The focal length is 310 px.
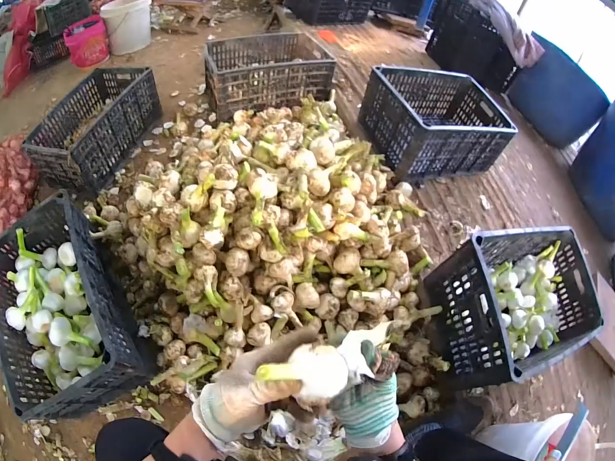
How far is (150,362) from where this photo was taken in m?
0.565

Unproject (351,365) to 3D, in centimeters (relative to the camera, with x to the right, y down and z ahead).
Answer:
(4.3, 12.6, 26.3)

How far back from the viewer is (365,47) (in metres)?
1.362

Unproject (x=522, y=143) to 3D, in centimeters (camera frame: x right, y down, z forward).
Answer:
(110.2, -46.4, 123.3)

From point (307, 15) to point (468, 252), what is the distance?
1.550 meters

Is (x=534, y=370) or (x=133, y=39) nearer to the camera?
(x=534, y=370)

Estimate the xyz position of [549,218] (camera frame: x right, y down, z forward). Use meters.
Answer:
(1.000, -0.070, 0.958)

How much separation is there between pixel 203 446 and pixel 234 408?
6.3 centimetres

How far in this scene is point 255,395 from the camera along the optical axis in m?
0.243

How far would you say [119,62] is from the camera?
1.248m

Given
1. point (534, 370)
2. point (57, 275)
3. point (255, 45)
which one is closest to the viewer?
point (534, 370)

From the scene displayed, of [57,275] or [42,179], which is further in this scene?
[42,179]

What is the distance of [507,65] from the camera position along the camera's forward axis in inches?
56.05

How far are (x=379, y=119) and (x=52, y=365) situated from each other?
1.111m

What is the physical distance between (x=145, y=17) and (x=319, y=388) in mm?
1953

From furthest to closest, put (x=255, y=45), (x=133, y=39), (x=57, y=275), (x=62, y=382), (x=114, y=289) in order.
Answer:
(x=133, y=39) → (x=255, y=45) → (x=114, y=289) → (x=57, y=275) → (x=62, y=382)

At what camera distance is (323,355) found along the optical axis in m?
0.263

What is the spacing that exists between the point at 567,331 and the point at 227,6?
109.47 inches

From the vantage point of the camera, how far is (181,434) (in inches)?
9.13

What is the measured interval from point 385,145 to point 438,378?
2.204 feet

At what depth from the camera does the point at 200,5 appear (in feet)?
4.841

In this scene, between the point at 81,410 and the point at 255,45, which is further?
the point at 255,45

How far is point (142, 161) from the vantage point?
2.960 ft
